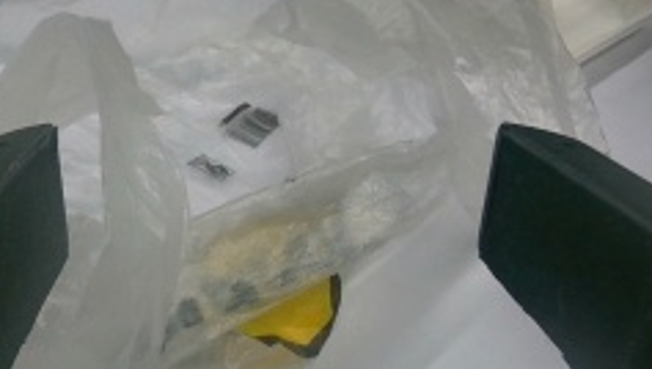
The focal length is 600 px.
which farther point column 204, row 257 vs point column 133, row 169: point column 204, row 257
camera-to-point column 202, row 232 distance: 7.4 inches
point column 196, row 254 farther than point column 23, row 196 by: 4.3 inches
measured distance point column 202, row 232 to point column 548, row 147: 4.6 inches
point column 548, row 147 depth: 4.0 inches
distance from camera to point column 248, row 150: 13.1 inches
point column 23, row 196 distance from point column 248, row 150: 10.1 inches
